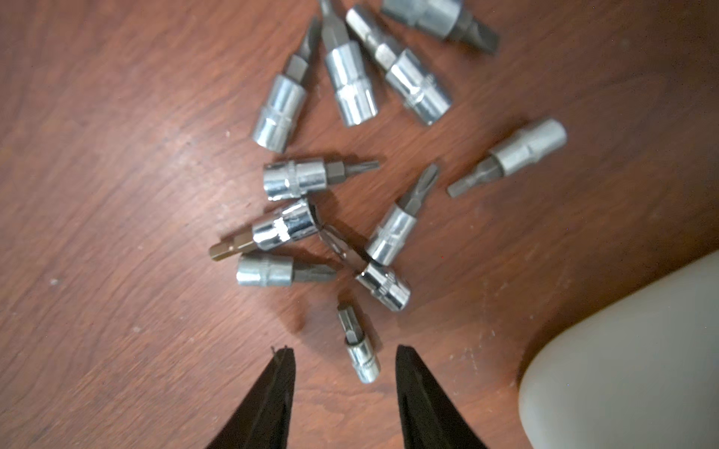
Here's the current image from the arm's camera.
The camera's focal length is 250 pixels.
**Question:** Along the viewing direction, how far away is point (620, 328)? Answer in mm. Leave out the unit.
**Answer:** 91

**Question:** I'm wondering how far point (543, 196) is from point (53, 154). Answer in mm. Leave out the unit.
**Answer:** 161

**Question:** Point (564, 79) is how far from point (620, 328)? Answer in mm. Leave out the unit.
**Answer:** 84

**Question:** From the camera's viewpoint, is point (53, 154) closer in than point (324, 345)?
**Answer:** yes

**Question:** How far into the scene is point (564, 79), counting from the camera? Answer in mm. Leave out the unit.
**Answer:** 76

